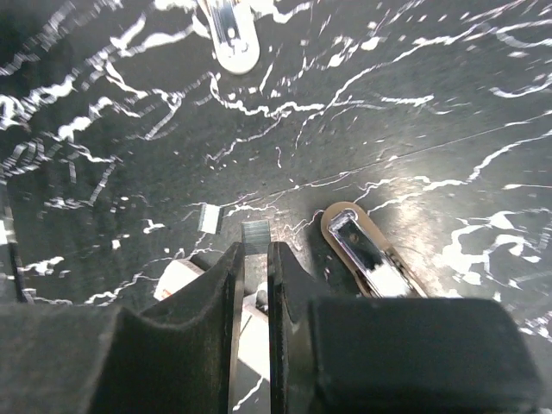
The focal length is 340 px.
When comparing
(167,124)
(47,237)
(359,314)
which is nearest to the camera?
(359,314)

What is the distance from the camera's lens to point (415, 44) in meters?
0.193

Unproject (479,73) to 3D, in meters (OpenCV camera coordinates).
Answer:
(0.112, -0.075, 0.185)

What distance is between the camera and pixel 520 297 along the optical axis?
0.586 feet

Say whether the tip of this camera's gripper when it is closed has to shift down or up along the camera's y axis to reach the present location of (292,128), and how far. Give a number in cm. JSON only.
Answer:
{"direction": "up", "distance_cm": 6.8}

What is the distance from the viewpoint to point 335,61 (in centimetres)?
20.6

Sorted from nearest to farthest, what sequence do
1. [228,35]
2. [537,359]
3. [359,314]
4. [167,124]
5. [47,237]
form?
1. [359,314]
2. [537,359]
3. [228,35]
4. [167,124]
5. [47,237]

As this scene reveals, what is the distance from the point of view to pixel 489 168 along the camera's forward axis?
0.600 feet

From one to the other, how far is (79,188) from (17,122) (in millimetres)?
85

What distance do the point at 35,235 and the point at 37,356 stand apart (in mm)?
294

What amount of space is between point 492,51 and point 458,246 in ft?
0.354

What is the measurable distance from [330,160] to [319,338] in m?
0.181

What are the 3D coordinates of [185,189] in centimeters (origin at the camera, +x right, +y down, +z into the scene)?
(-6.3, -1.4, 23.3)

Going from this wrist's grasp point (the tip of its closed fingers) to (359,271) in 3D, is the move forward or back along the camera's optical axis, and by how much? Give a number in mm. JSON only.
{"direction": "forward", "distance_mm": 41}

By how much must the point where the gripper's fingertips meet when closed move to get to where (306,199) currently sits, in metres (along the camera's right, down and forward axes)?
(0.027, -0.023, 0.061)

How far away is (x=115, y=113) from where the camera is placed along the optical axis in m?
0.249

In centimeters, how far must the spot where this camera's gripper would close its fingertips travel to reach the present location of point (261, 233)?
0.7

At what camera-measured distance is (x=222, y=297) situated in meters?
0.084

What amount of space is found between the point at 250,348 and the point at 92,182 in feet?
0.554

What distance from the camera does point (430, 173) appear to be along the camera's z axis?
19.1 cm

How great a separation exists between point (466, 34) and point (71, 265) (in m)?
0.307

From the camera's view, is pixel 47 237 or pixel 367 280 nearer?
pixel 367 280

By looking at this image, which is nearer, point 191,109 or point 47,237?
point 191,109

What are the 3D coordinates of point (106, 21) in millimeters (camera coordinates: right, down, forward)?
(-128, -141, 252)

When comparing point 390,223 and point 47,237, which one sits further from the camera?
point 47,237

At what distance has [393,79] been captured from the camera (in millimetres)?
197

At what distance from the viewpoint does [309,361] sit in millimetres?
41
